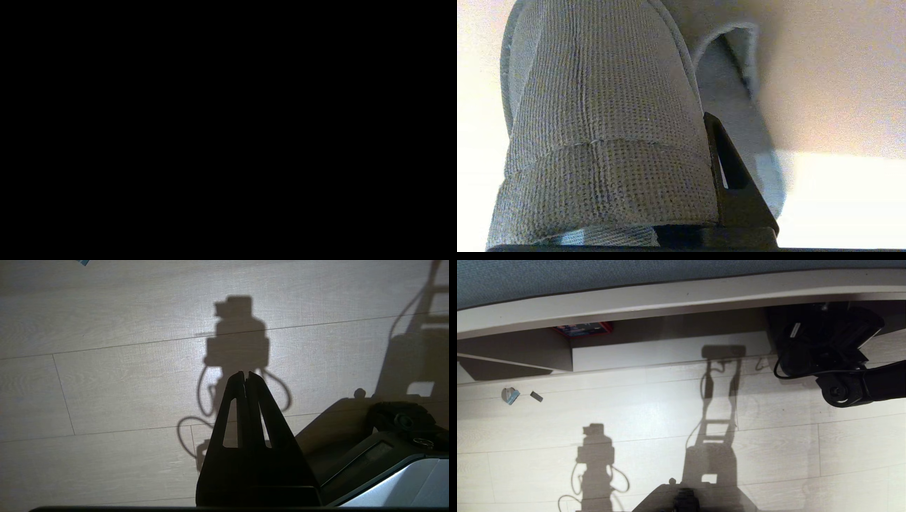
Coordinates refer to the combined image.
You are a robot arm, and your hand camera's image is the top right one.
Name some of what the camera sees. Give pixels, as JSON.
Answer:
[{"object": "slippers", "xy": [608, 140]}]

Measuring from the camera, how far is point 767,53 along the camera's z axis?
0.181 metres
